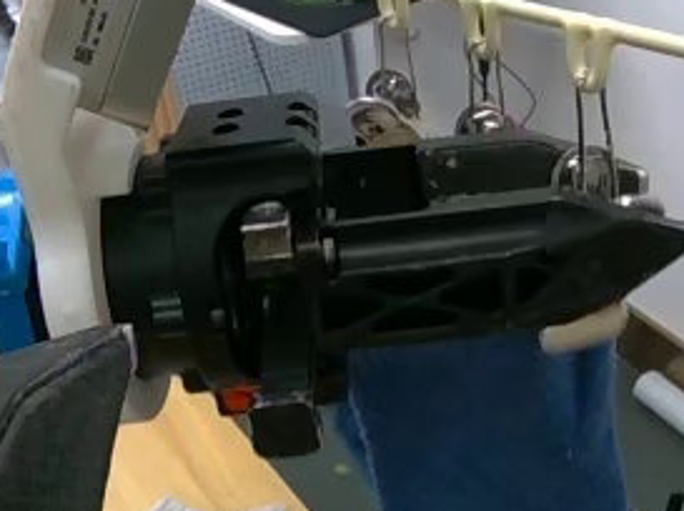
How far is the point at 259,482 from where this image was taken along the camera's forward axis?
47.3 cm

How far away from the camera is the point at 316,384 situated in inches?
7.86

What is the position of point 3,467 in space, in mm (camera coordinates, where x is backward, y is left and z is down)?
(-74, 25, 16)

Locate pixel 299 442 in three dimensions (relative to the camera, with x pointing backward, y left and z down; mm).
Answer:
(-207, 9, 39)

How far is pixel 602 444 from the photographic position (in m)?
0.240

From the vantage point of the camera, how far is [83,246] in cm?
18.3

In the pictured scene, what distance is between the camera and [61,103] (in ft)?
0.569

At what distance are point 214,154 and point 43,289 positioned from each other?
0.041 metres

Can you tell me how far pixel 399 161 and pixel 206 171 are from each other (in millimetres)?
50

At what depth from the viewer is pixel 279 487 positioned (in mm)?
469

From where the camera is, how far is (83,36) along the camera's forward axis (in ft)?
0.547

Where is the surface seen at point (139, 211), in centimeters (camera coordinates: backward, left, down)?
(-18.7, 3.8, -0.8)

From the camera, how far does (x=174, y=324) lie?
18.8 cm

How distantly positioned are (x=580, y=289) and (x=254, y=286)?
2.47 inches

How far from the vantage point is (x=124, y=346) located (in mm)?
107
